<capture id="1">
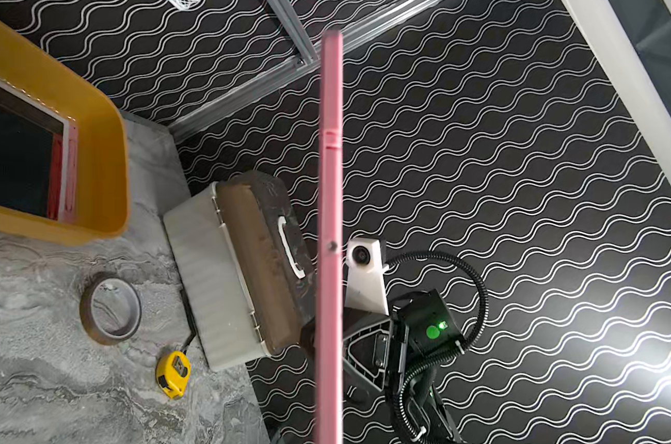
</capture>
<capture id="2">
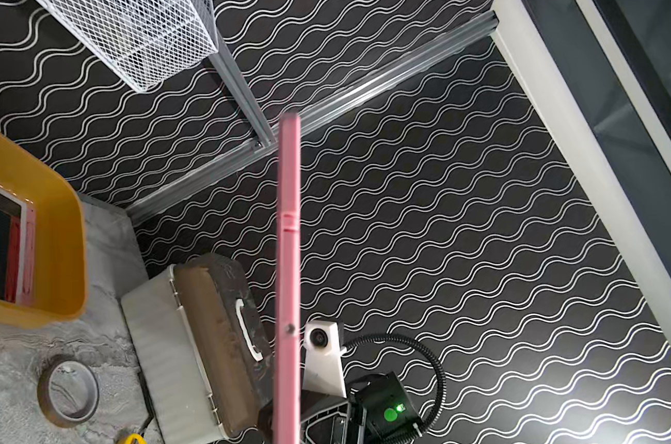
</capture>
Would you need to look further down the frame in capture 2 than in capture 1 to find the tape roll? yes
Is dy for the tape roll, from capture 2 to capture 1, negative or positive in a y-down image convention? negative
